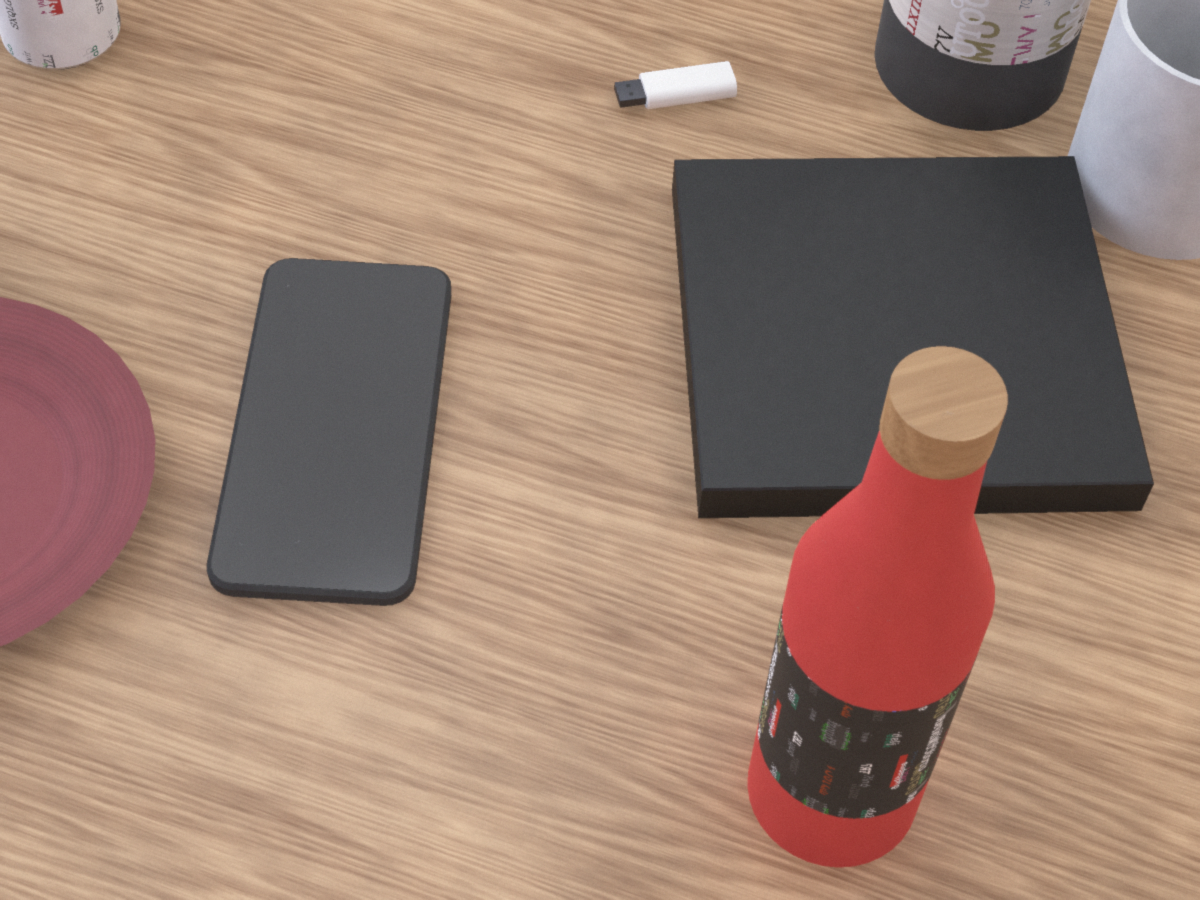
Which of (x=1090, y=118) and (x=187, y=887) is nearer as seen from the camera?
(x=187, y=887)

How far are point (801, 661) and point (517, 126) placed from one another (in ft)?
1.20

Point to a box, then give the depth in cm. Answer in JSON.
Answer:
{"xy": [881, 289], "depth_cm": 78.8}

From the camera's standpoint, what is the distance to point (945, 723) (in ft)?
1.97

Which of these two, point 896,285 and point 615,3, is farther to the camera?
point 615,3

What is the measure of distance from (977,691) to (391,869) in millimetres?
219

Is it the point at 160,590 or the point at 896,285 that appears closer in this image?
the point at 160,590

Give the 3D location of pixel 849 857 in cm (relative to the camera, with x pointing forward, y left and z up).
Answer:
(66.0, -8.4, -13.8)

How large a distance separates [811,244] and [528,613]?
20.1 centimetres

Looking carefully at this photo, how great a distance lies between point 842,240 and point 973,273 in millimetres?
55

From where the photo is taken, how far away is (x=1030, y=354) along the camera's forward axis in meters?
0.77

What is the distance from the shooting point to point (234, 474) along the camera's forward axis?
2.433 feet

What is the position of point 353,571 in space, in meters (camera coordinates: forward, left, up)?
(0.719, 0.091, -0.045)

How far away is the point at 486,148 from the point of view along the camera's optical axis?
854 mm

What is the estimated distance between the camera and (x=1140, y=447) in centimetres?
74.6

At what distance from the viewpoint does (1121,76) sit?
77.9 centimetres

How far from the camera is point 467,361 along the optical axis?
0.79m

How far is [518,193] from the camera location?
0.84 m

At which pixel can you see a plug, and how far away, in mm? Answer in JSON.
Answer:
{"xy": [678, 86], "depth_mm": 865}
